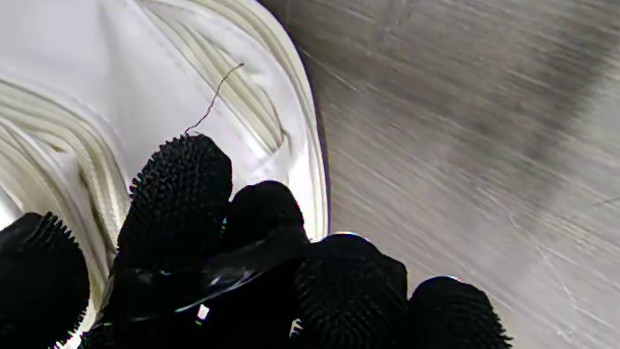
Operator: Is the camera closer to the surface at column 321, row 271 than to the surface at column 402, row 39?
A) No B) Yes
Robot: B
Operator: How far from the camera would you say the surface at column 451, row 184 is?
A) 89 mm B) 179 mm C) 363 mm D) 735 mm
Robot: B
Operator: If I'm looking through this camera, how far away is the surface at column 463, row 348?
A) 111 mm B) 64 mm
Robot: A
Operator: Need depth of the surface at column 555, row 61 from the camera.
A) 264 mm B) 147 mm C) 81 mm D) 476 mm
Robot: B
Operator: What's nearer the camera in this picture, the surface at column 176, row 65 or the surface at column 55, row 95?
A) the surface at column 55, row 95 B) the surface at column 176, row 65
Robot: A
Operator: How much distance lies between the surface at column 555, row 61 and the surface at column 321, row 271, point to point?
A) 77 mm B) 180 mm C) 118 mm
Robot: A
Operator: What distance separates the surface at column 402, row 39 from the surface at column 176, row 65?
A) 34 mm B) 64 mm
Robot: B
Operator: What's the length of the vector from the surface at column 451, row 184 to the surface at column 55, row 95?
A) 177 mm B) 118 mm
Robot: B
